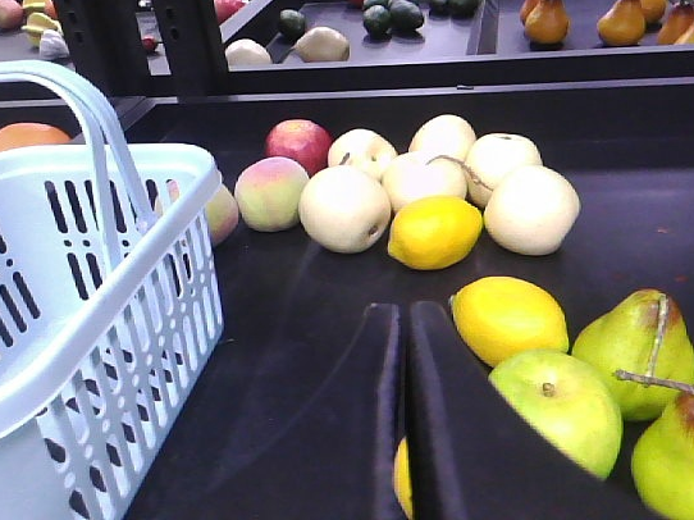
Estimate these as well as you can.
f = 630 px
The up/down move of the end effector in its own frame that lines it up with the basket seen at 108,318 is 10 cm down.
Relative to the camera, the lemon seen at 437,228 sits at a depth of 55 cm.
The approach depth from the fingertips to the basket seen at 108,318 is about 18 cm.
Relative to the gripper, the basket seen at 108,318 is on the left.
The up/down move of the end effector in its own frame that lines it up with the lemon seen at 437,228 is 16 cm down.
